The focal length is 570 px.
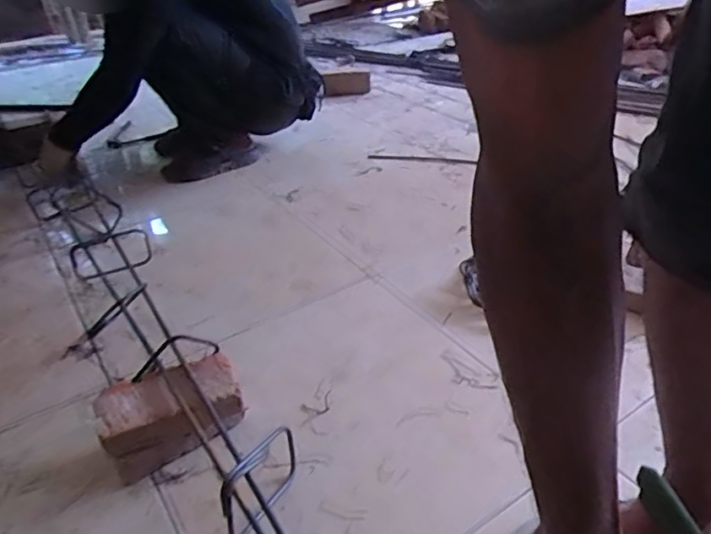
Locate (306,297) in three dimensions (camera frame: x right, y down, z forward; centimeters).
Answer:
(-8.8, 5.6, 102.7)

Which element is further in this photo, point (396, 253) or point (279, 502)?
point (396, 253)

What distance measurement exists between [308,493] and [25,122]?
1081 millimetres

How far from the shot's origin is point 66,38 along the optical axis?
244.9cm

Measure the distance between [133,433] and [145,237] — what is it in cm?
48.2

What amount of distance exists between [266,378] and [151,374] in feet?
0.596

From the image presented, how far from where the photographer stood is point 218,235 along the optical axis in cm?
118.6

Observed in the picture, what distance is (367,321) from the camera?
983 mm

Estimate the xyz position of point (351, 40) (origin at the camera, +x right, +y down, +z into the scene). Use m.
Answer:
(-0.018, -1.053, 2.625)

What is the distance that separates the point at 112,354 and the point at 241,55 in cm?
84.2

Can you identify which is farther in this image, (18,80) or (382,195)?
(18,80)

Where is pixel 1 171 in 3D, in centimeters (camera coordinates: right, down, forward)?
(-73.7, -19.9, 117.6)

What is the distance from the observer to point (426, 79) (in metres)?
2.163

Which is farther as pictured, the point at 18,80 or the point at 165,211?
the point at 18,80

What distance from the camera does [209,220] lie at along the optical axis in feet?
4.053

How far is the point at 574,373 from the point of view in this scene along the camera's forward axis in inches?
12.64

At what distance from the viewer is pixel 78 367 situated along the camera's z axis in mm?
847

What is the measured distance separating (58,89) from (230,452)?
122.0 centimetres

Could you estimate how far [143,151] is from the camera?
1.512 meters

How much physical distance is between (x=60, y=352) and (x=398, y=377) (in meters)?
0.524

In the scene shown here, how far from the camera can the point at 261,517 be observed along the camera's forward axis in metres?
0.656

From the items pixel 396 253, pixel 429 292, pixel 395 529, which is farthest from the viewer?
pixel 396 253

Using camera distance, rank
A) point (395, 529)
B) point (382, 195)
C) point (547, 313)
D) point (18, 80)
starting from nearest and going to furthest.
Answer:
1. point (547, 313)
2. point (395, 529)
3. point (382, 195)
4. point (18, 80)
